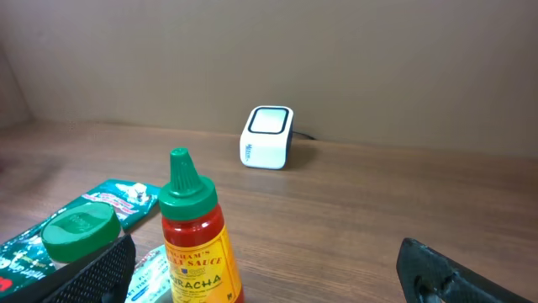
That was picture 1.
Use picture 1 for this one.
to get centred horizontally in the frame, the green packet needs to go right.
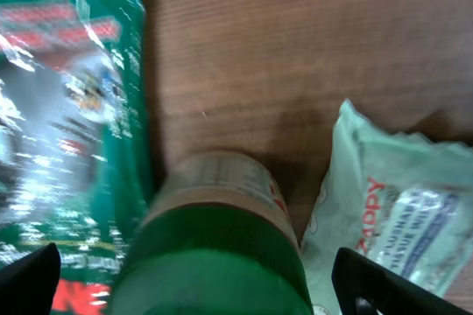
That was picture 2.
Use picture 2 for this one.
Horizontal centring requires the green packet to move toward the right.
